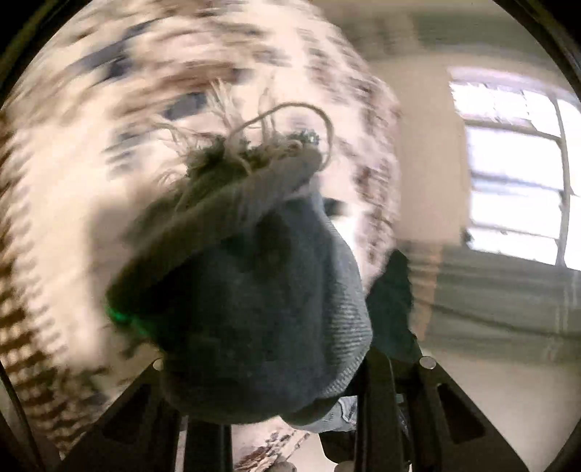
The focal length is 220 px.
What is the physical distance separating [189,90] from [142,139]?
12.8cm

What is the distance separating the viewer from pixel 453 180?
1.256 meters

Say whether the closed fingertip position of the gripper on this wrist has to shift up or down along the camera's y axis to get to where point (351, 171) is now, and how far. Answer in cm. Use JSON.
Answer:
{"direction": "up", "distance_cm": 33.5}

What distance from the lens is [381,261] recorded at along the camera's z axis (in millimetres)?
1285

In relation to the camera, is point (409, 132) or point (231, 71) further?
point (409, 132)

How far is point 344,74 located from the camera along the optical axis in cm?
74.9

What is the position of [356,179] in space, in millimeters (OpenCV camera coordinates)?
(271, -283, 891)

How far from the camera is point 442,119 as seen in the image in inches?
46.18

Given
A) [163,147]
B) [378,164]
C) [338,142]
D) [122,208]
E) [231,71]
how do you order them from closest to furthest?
1. [122,208]
2. [163,147]
3. [231,71]
4. [338,142]
5. [378,164]

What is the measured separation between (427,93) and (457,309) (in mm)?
1701

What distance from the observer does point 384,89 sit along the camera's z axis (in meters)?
1.214

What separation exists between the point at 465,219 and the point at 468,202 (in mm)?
138

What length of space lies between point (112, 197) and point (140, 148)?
88 millimetres

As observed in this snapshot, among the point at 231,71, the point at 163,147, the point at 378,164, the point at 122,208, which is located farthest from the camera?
the point at 378,164

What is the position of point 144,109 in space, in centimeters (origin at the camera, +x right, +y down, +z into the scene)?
(-23.9, -21.9, 24.9)

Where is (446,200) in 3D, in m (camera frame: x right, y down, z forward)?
(1.129, -0.328, 1.323)

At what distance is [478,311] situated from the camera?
48.18 inches

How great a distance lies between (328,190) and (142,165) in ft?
1.871

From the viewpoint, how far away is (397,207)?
150.8cm

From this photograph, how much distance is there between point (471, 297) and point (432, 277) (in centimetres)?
37.7

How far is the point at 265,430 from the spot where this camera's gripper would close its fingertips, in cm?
81.1

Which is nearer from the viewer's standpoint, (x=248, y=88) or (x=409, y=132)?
(x=248, y=88)

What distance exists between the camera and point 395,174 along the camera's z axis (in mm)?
1397

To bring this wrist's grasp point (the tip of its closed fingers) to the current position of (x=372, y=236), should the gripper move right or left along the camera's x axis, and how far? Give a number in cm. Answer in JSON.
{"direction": "right", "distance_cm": 41.8}

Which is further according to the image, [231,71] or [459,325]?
[459,325]

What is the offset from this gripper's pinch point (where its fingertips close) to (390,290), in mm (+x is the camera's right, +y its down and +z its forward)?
(548, 217, 1020)

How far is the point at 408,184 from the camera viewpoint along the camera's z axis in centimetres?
147.4
